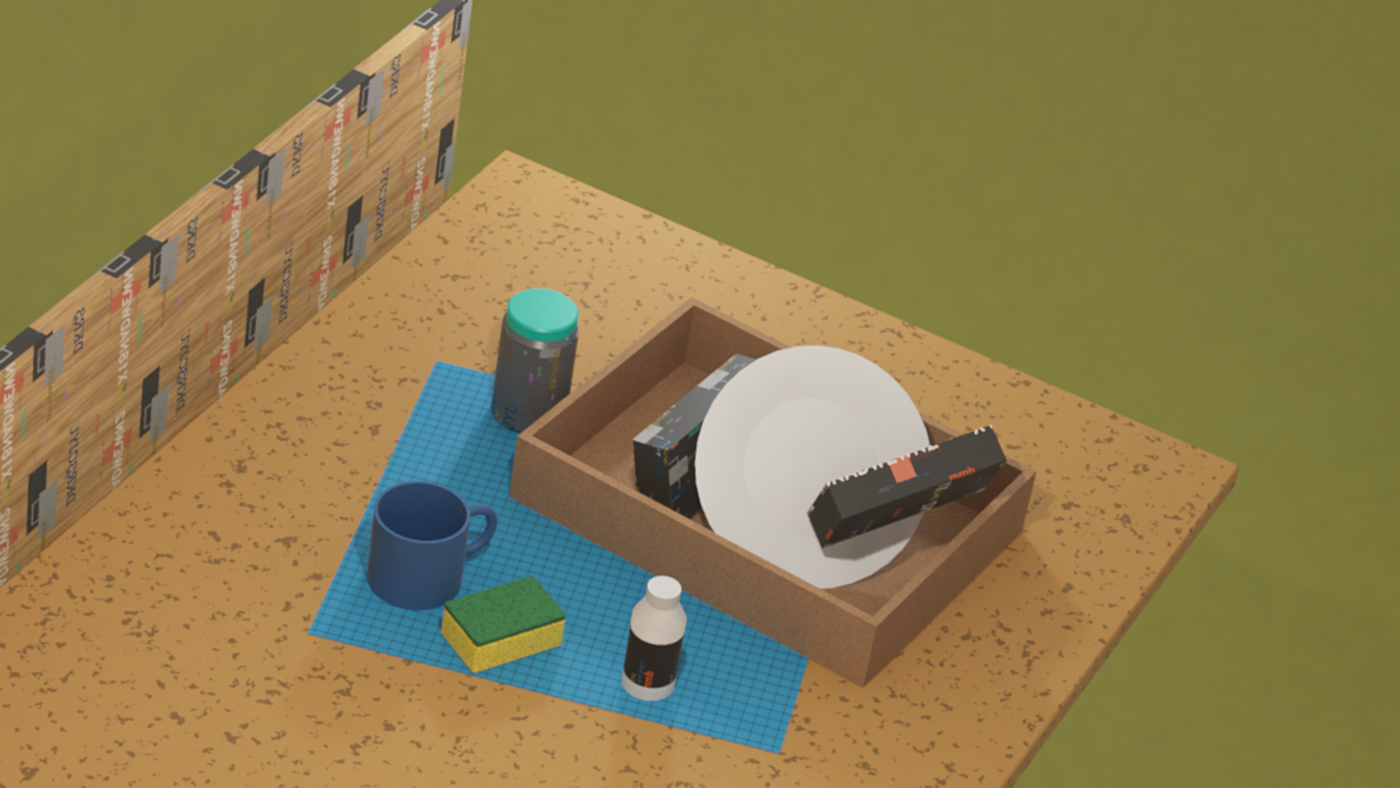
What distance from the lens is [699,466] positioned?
364.7cm

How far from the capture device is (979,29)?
619.8 centimetres

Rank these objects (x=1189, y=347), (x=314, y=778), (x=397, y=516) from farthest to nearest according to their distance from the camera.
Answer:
(x=1189, y=347) → (x=397, y=516) → (x=314, y=778)

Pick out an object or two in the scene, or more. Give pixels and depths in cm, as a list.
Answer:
- jar (534, 356): 372.8 cm
- box (906, 486): 358.5 cm

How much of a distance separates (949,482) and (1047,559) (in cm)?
19.9

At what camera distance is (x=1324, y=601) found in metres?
5.183

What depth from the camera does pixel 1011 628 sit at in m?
3.664

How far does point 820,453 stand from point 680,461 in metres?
0.134

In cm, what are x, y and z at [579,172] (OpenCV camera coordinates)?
(-17.7, -32.6, 573.3)

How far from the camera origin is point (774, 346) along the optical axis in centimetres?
383.5

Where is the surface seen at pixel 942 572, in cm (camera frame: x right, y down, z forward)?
(22.5, 16.6, 361.9)

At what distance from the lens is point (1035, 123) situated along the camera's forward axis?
6.004 m

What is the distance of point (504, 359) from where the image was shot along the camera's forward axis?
3.750 metres

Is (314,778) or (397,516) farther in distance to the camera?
(397,516)

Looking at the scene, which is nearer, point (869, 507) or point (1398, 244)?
point (869, 507)

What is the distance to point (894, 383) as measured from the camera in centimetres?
369.2

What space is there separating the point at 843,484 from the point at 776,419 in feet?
0.437

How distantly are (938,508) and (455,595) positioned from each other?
1.648ft
